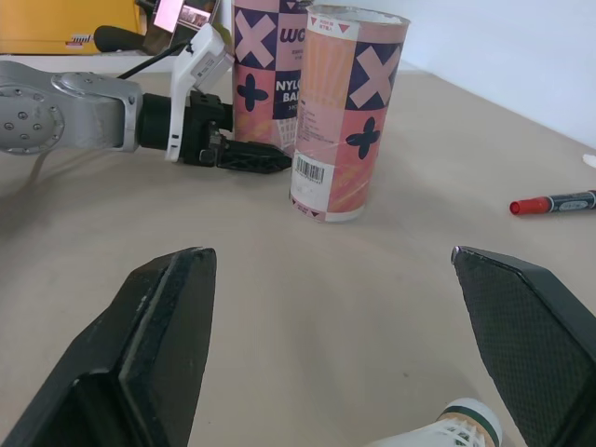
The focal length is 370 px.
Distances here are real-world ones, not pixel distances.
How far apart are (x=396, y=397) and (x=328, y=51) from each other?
0.659 feet

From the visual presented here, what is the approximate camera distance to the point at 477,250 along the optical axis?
9.4 centimetres

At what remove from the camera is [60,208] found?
27.5 cm

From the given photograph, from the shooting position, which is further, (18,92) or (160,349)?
(18,92)

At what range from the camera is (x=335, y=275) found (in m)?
0.252

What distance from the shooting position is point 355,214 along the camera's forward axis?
11.85 inches

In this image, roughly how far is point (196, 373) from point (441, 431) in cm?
12.0

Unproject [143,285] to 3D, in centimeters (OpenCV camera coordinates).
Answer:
(-2.9, 1.1, 6.9)

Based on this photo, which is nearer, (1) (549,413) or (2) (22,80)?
(1) (549,413)

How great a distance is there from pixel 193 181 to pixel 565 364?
313 millimetres

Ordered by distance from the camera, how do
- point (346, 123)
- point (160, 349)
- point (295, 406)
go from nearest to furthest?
point (160, 349) < point (295, 406) < point (346, 123)

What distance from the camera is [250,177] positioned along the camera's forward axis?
344mm

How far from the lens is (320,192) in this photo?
28.4 cm

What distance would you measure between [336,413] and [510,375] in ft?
0.394

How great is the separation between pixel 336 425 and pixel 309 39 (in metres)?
0.221

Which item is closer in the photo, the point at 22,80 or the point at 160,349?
the point at 160,349

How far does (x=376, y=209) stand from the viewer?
0.321 metres

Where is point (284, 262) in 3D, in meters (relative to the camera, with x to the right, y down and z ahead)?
(-0.010, 0.026, 0.260)

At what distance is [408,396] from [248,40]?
27.6 centimetres

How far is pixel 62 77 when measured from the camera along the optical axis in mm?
276

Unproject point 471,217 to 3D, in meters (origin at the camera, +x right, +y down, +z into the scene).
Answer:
(0.153, -0.007, 0.324)

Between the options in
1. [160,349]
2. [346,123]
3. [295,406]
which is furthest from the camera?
[346,123]

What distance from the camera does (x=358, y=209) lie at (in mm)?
300
